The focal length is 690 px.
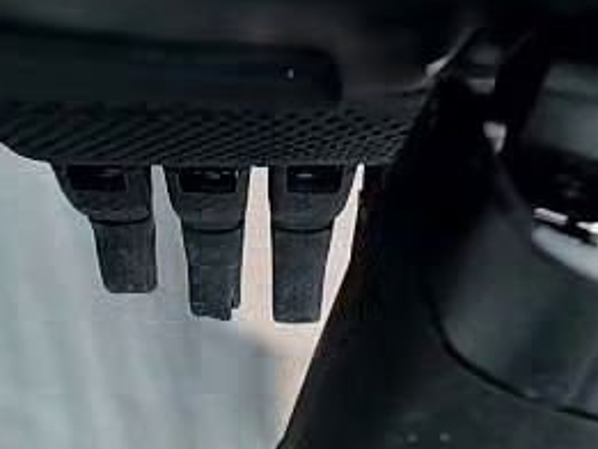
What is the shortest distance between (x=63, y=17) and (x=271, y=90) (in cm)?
1.7

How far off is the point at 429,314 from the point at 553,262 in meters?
0.01

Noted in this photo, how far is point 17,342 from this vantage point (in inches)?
22.45

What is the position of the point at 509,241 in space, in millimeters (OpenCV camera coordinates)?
(15, 1, 52)

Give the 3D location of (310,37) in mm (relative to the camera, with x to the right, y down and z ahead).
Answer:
(1, -14, 54)

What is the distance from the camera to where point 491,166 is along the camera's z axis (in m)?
0.06

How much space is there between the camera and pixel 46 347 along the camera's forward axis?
0.59m

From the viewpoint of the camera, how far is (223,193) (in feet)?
0.43

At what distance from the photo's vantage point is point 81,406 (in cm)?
61.6

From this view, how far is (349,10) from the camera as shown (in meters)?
0.05

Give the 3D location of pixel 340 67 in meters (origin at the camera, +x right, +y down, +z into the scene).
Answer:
(0.003, -0.012, 0.057)

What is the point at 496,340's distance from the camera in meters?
0.05

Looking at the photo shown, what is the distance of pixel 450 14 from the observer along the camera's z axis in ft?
0.17

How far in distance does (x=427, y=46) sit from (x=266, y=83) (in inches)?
0.52

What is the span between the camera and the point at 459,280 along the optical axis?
0.06 metres
